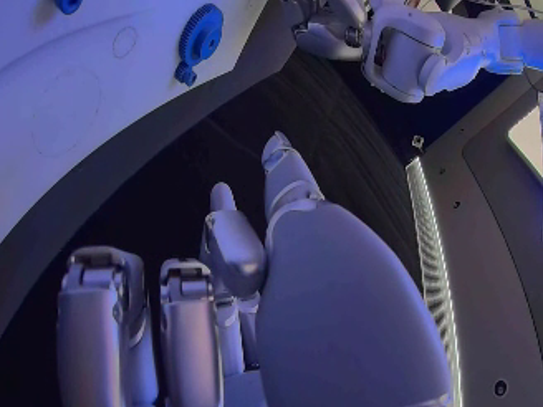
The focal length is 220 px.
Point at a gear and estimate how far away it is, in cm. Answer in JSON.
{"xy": [197, 35], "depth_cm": 18.9}
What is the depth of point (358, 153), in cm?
172.2
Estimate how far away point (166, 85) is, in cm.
21.8
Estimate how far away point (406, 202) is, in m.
2.252
